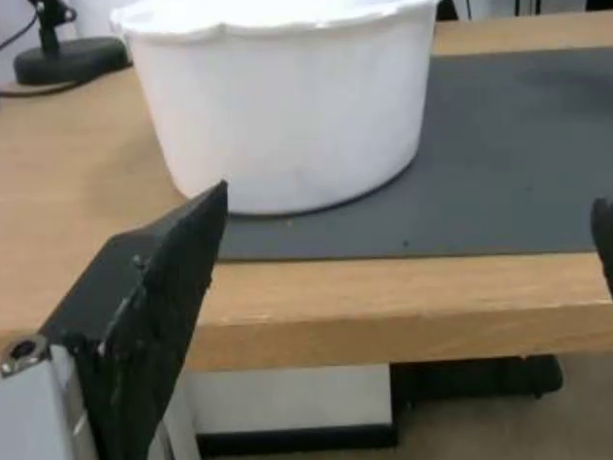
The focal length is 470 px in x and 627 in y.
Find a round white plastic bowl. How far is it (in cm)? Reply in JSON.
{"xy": [285, 82], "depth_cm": 25.9}
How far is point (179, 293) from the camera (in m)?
0.10
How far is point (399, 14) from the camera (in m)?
0.27
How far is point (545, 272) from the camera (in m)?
0.25
